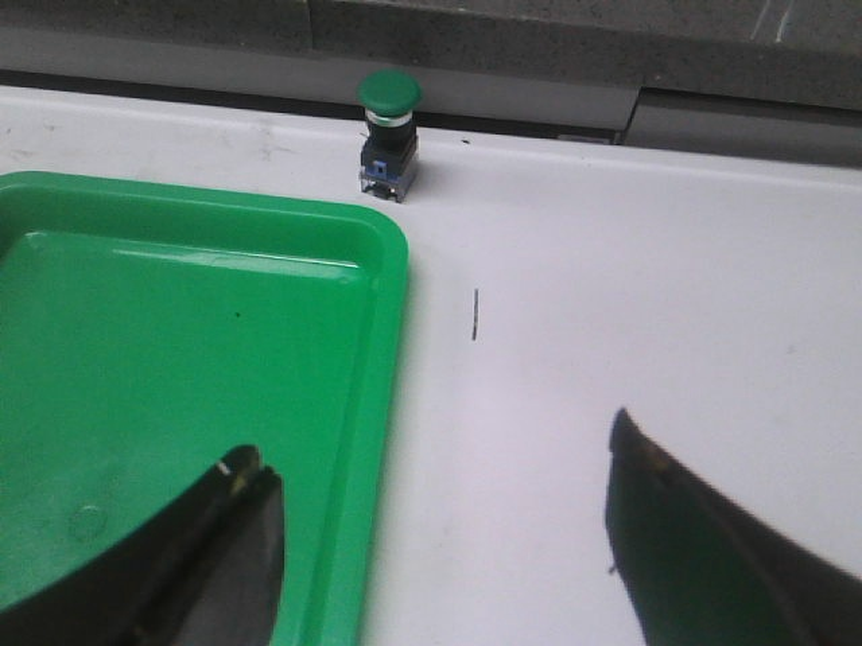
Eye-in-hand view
> Quick one: is the green button under 7.4 cm wide? Answer yes or no.
yes
> From where this photo was taken, how far away is the green button?
approx. 39.6 cm
